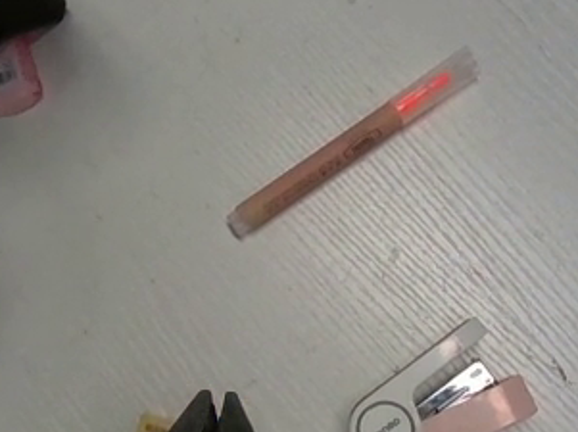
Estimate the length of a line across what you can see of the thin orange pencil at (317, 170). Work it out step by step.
Physical size ≈ 11.9 cm
Edge pixels: (233, 230), (473, 61)
Size in pixels = √((473 - 233)² + (230 - 61)²) = 294 px
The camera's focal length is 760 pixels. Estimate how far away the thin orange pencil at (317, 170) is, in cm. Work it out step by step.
Depth = focal length · physical size / size in pixels = 760 · 11.9 / 294 = 30.8 cm
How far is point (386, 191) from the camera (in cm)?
30.9
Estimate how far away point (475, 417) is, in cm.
27.2
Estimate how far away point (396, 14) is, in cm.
31.7
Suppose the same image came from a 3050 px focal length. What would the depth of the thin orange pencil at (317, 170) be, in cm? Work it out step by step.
Depth = focal length · physical size / size in pixels = 3050 · 11.9 / 294 = 123.5 cm
